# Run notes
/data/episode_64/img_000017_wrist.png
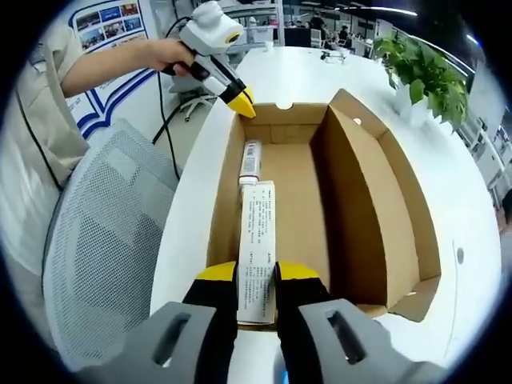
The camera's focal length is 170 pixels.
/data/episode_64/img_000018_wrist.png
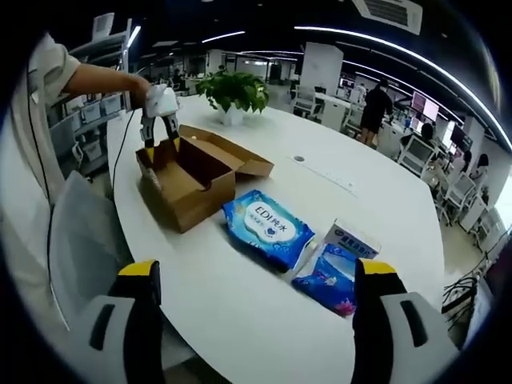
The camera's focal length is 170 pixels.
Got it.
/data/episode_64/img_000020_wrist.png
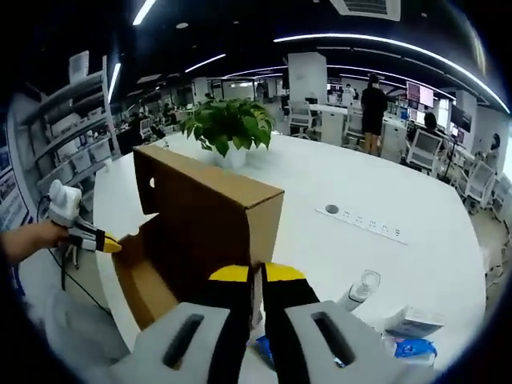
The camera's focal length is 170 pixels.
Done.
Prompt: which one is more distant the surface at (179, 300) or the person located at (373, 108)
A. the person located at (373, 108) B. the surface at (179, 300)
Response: A.

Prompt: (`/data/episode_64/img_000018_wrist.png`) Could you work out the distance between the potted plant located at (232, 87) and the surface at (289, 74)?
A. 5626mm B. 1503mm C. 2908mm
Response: A.

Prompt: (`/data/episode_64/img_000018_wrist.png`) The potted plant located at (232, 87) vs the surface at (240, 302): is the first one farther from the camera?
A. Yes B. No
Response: A.

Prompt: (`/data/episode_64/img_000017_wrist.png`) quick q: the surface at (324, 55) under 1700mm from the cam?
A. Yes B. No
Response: A.

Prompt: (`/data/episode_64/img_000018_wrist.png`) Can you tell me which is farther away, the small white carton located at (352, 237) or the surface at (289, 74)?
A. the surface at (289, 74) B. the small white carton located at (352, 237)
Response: A.

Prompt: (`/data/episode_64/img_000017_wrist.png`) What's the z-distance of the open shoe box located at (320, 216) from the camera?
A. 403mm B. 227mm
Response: B.

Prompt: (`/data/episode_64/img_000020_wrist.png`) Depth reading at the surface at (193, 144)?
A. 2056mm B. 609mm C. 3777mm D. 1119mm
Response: D.

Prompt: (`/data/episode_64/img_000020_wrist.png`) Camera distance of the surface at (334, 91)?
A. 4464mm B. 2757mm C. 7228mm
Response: A.

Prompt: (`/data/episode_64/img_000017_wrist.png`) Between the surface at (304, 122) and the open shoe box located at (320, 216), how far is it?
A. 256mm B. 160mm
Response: B.

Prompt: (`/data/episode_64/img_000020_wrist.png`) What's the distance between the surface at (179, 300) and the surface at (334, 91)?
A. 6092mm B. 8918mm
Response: A.

